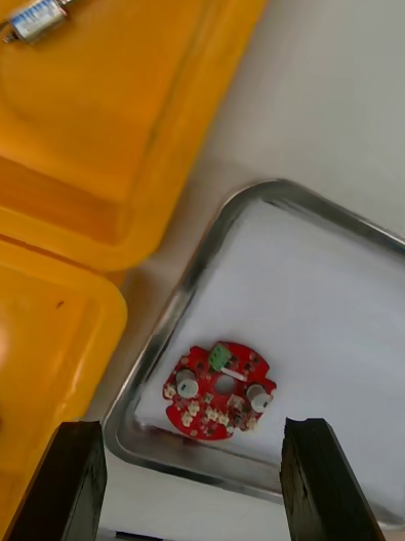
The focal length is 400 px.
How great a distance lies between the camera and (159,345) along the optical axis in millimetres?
293

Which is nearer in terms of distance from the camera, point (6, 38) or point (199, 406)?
point (6, 38)

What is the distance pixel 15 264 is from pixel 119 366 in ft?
0.478

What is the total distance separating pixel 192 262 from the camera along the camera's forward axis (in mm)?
268

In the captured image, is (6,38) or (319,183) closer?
(6,38)

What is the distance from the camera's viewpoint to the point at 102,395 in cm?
33.9

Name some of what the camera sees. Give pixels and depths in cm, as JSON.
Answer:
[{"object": "tray", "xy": [179, 303], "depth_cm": 27.9}]

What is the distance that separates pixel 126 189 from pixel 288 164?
4.46 inches

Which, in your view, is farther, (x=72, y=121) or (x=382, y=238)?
(x=382, y=238)

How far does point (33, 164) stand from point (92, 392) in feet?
0.493

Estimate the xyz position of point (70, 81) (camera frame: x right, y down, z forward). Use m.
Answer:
(-0.081, -0.115, 0.236)

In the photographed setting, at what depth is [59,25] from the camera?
0.221 meters

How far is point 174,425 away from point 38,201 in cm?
21.3

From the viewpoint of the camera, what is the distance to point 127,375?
13.17 inches

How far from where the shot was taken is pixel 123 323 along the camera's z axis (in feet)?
0.780

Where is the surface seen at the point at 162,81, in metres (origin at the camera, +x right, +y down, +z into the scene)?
(-0.025, -0.117, 0.242)

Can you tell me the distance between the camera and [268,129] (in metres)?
0.265

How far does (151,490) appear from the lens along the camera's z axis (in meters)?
0.397
